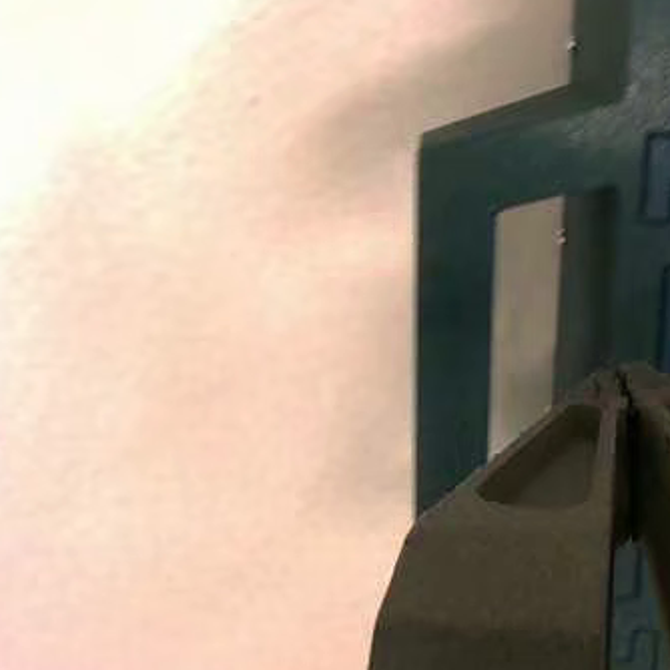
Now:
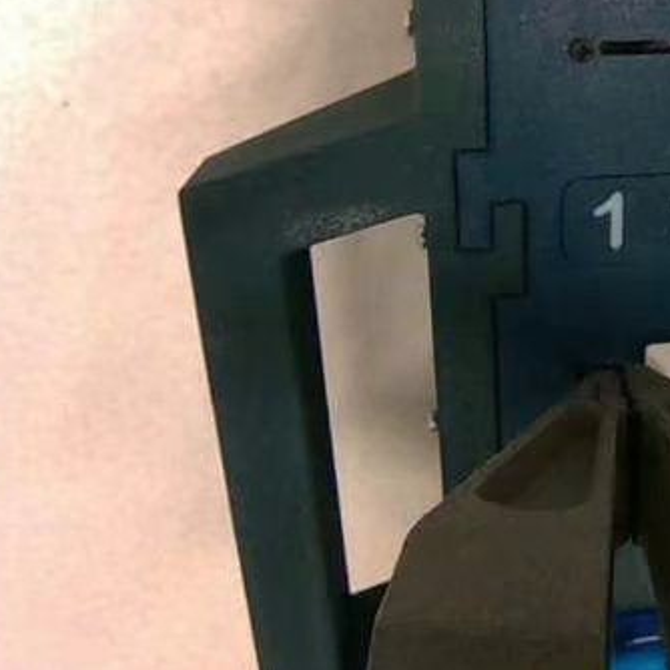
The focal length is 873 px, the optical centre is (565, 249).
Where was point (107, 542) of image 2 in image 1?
[229, 515]
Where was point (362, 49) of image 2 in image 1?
[515, 69]
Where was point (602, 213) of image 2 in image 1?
out of view
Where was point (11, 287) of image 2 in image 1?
[181, 264]
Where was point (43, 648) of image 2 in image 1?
[154, 617]
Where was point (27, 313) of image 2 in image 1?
[191, 289]
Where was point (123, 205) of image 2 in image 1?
[291, 196]
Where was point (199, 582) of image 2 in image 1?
[307, 563]
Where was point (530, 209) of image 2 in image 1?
out of view
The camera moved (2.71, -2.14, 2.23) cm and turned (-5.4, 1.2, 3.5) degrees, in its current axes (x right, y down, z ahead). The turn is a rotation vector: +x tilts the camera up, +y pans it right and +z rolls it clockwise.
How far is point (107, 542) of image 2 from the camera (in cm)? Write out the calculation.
In image 1: (229, 515)
Lens distortion: small
With the camera's turn undone = (229, 515) rotated by (5.4, -1.2, -3.5) degrees = (231, 449)
Shift in x = 231 - 107 = 124 px
Pixels from centre = 231 - 565 = -334 px
Depth = (focal length * move right - pixels from centre * move ahead) / shift = (873 * 2.71 - (-334) * 2.23) / 124 = (2365.83 - (-744.82)) / 124 = 3110.65 / 124 = 25.1 cm
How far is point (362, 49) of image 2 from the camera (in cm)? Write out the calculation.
In image 1: (515, 69)
Lens distortion: small
With the camera's turn undone = (515, 69) rotated by (5.4, -1.2, -3.5) degrees = (481, -15)
Shift in x = 481 - 362 = 119 px
Pixels from centre = 481 - 565 = -84 px
Depth = (focal length * move right - pixels from centre * move ahead) / shift = (873 * 2.71 - (-84) * 2.23) / 119 = (2365.83 - (-187.32)) / 119 = 2553.15 / 119 = 21.5 cm
